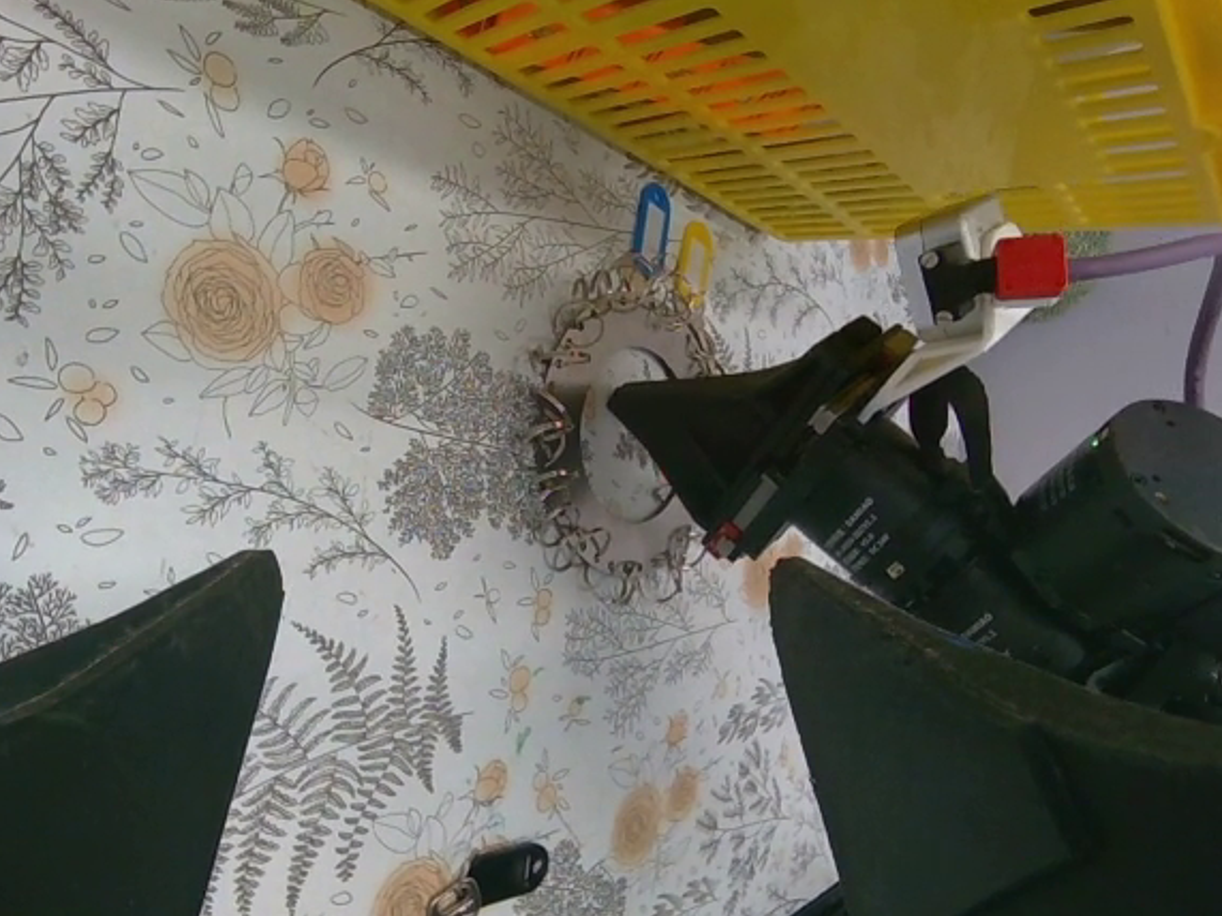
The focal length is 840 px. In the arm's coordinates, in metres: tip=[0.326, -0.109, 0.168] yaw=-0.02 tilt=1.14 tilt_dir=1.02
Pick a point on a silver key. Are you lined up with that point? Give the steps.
Silver key: at (452, 910)
Going straight down, the gripper lands at: (154, 537)
Offset right in the picture ~ 0.122 m
Offset up in the picture ~ -0.155 m
Picture right, in the arm's axes = (cos(yaw), sin(yaw)) = (cos(-0.02), sin(-0.02)) = (1.000, -0.020)
Picture up, in the arm's axes = (-sin(yaw), cos(yaw)) = (0.020, 1.000)
Move = offset right * picture right + offset up * picture up = 0.122 * (1.000, -0.020) + (-0.155) * (0.020, 1.000) = (0.119, -0.157) m
Goal = tip + move = (0.326, -0.109) + (0.119, -0.157) = (0.445, -0.266) m
Length of the move = sqrt(0.119**2 + (-0.157)**2) = 0.197 m
Lined up (within 0.02 m)? 0.197 >= 0.02, so no
